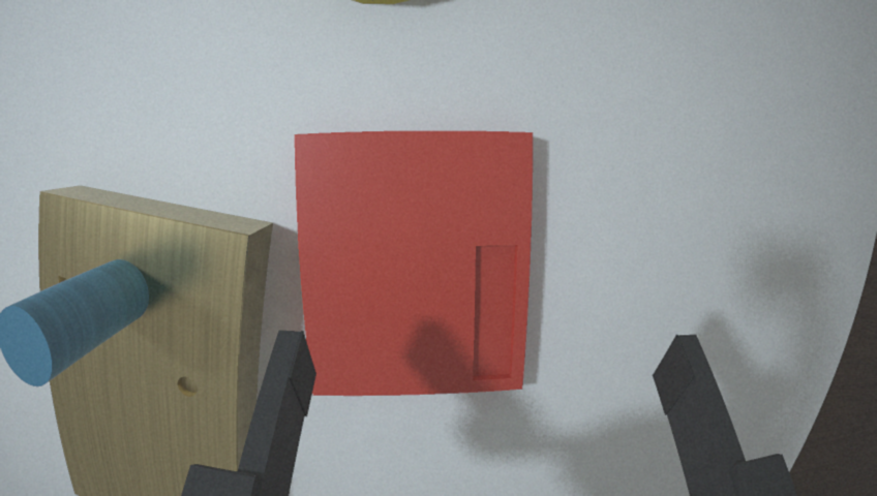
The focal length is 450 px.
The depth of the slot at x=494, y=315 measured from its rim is 0.4 centimeters.
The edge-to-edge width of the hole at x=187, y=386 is 1.0 centimeters.
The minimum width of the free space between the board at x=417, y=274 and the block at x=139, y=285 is 1.4 centimeters.
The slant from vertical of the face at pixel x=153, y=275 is 90 degrees.
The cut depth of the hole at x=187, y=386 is 0.4 centimeters.
